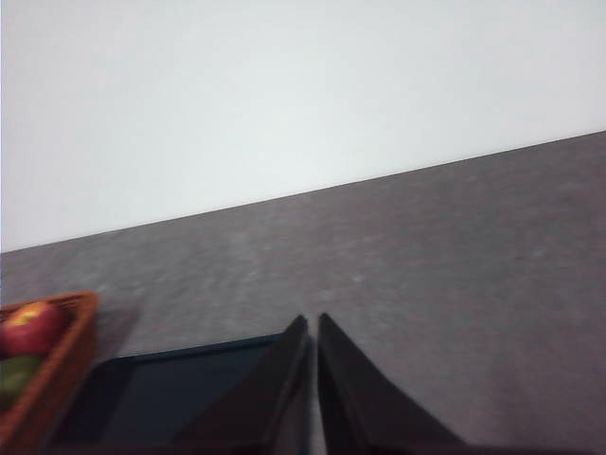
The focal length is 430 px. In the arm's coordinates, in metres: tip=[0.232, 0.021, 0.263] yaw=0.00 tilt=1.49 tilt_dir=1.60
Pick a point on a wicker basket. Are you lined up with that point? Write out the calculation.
Wicker basket: at (26, 422)
Going straight down, the gripper lands: below the picture
Gap right in the picture ~ -0.343 m
Gap up in the picture ~ 0.187 m
Picture right, in the arm's axes = (cos(yaw), sin(yaw)) = (cos(0.00), sin(0.00)) = (1.000, 0.000)
Picture up, in the arm's axes = (-sin(yaw), cos(yaw)) = (0.000, 1.000)
Move = gap right * picture right + gap up * picture up = -0.343 * (1.000, 0.000) + 0.187 * (0.000, 1.000) = (-0.343, 0.187) m
New position = tip + move = (0.232, 0.021) + (-0.343, 0.187) = (-0.111, 0.208) m
Length of the move = sqrt((-0.343)**2 + 0.187**2) = 0.391 m
Lined up (within 0.02 m)? 0.391 >= 0.02, so no
